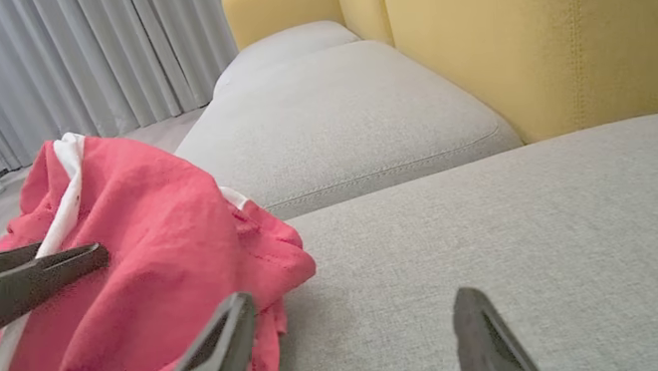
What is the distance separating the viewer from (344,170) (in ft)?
1.990

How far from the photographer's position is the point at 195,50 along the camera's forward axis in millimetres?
3530

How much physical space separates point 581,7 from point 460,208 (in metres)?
0.308

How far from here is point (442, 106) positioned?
0.692 metres

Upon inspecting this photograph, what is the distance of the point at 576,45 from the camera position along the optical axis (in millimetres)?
538

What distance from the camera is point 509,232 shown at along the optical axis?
300mm

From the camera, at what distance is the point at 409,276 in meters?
0.284

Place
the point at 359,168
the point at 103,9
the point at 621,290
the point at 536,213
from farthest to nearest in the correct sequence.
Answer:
the point at 103,9 > the point at 359,168 > the point at 536,213 > the point at 621,290

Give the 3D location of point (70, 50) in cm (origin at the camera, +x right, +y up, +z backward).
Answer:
(-171.3, 87.9, -347.8)

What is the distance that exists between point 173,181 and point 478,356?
7.47 inches

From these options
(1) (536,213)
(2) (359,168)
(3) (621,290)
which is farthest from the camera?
(2) (359,168)

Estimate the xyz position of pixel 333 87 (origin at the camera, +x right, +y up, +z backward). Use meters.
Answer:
(0.010, 0.178, -0.951)

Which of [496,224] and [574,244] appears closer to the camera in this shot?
[574,244]

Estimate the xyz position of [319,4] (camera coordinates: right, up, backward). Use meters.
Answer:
(-0.046, 0.901, -2.664)

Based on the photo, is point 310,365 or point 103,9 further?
point 103,9

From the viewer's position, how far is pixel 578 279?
24.1 cm

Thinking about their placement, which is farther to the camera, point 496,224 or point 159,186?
point 496,224

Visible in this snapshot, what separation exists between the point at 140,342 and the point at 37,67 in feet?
12.765

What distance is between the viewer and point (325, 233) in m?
0.377

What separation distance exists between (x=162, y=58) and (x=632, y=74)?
3409 mm

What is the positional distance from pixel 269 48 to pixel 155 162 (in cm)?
194.6

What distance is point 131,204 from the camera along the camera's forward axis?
236mm

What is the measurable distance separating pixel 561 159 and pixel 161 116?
3558 mm
